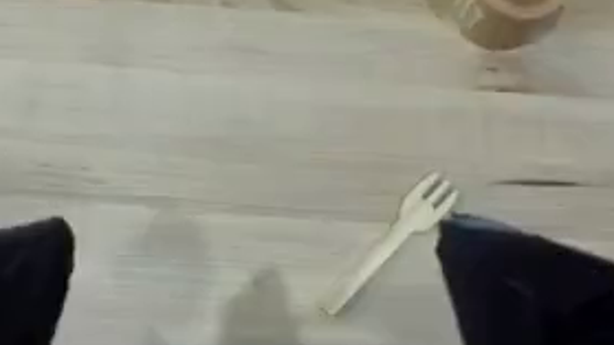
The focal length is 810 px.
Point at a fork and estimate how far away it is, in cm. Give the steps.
Pixel: (432, 196)
Edge pixels: (322, 309), (449, 183)
Size in pixels = √((449 − 322)² + (309 − 183)²) = 179 px
Actual size ≈ 11.3 cm
Distance = focal length × actual size / size in pixels = 810 × 11.3 / 179 = 51.1 cm
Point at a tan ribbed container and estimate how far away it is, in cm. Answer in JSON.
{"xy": [511, 3], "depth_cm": 50.4}
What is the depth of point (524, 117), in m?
0.517
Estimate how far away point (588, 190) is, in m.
0.508
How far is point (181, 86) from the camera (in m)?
0.525
